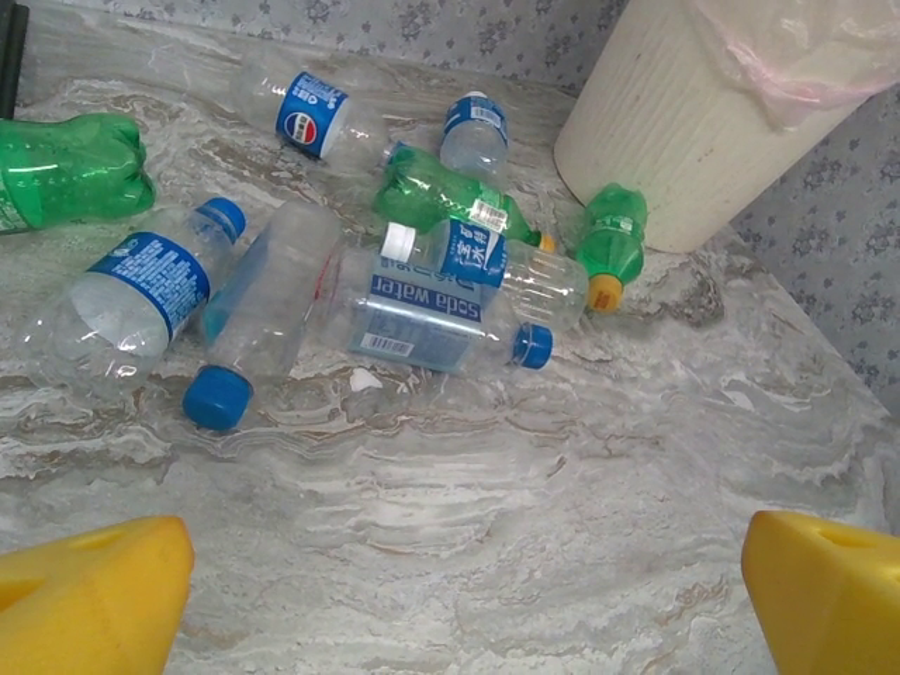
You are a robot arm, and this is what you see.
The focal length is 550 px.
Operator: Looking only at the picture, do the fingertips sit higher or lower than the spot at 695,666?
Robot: higher
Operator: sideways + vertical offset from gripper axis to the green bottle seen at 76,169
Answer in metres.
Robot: 0.221 m to the left, 0.025 m up
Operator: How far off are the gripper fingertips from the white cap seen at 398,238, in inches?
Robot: 13.0 in
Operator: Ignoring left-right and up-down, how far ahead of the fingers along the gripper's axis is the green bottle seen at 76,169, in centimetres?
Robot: 25.0 cm
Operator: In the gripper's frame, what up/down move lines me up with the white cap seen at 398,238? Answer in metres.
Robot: 0.036 m down
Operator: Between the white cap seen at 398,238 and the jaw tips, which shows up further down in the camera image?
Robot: the jaw tips
